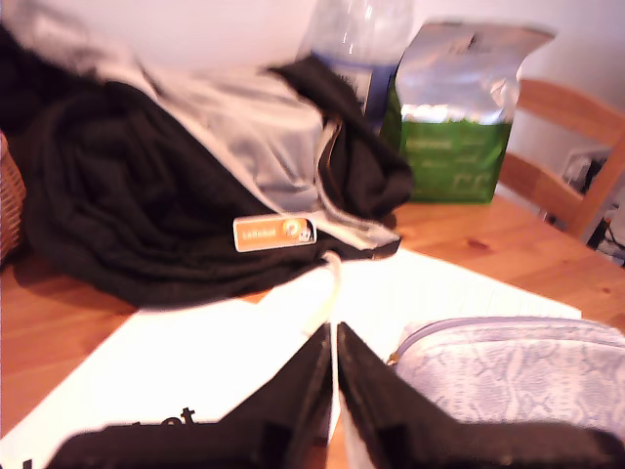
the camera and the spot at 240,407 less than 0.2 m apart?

Yes.

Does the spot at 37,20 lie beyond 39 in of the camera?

No.

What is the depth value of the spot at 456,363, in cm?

About 29.9 cm.

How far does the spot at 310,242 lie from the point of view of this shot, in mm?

About 525 mm.

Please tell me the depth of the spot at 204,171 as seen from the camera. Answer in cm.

About 49.0 cm.

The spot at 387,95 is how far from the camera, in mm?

About 663 mm.

